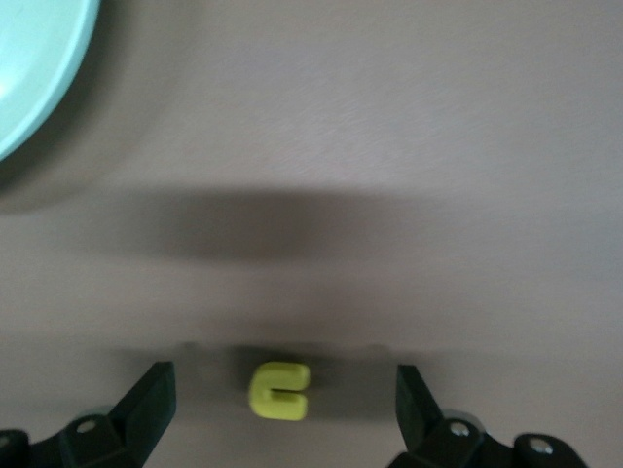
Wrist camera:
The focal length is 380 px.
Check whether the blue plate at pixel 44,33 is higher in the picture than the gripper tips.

yes

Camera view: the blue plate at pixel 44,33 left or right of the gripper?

left

